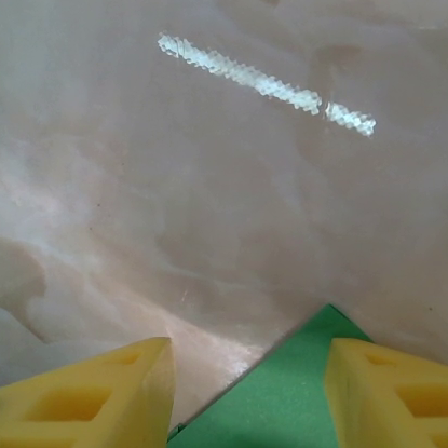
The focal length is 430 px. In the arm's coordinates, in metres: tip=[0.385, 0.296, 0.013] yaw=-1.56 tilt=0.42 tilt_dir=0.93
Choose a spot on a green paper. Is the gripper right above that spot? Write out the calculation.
Green paper: pixel (274, 410)
Spot straight below the gripper: (260, 348)
Offset right in the picture ≈ 0.004 m
Offset up in the picture ≈ -0.016 m
Picture right, in the arm's axes = (cos(yaw), sin(yaw)) = (cos(-1.56), sin(-1.56)) = (0.011, -1.000)
Picture up, in the arm's axes = (-sin(yaw), cos(yaw)) = (1.000, 0.011)
Move = offset right × picture right + offset up × picture up = 0.004 × (0.011, -1.000) + (-0.016) × (1.000, 0.011) = (-0.016, -0.004) m
New position = tip + move = (0.385, 0.296) + (-0.016, -0.004) = (0.369, 0.292) m
Length of the move = √((-0.016)² + (-0.004)²) = 0.016 m
Lined up (within 0.02 m)? 0.016 < 0.02, so yes
